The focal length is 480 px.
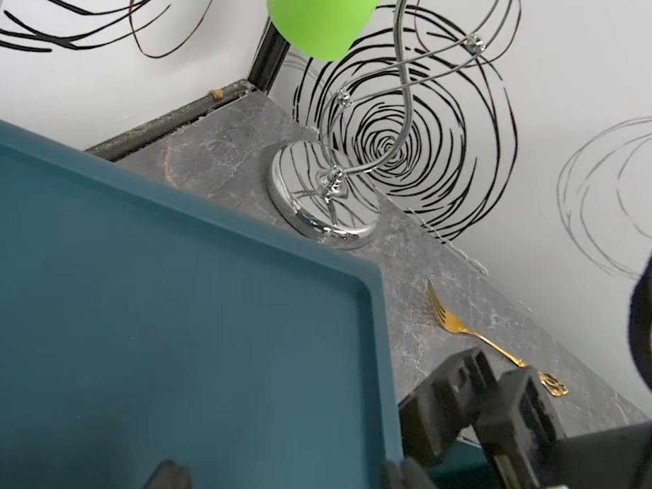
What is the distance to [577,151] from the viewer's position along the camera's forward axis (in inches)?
22.80

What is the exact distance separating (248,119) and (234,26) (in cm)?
10.8

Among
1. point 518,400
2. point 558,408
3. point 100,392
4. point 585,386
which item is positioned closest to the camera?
point 100,392

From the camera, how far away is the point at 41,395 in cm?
10.4

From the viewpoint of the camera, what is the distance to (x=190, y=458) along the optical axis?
0.116 meters

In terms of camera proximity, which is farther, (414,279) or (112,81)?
(414,279)

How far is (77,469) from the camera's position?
101 millimetres

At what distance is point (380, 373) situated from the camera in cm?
15.4

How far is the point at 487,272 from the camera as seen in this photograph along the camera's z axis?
2.287 feet

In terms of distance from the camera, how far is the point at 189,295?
0.138 meters

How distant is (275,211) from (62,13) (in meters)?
0.265

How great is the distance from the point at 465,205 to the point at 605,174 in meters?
0.163

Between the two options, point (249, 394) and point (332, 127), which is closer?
point (249, 394)

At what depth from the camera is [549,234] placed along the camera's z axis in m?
0.639

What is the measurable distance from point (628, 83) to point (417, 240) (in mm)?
273

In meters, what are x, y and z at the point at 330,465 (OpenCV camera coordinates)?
(0.000, 0.055, 0.131)

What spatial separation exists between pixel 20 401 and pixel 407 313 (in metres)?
0.451

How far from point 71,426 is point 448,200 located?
0.621m

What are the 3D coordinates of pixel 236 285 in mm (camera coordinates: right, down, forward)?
(-29, 12, 149)

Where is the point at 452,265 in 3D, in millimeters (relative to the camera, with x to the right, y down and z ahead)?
(155, 22, 616)

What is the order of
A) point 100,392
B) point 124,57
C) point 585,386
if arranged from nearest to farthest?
point 100,392 → point 124,57 → point 585,386

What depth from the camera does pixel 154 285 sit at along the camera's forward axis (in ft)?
0.442

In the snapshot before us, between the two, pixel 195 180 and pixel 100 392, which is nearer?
pixel 100 392
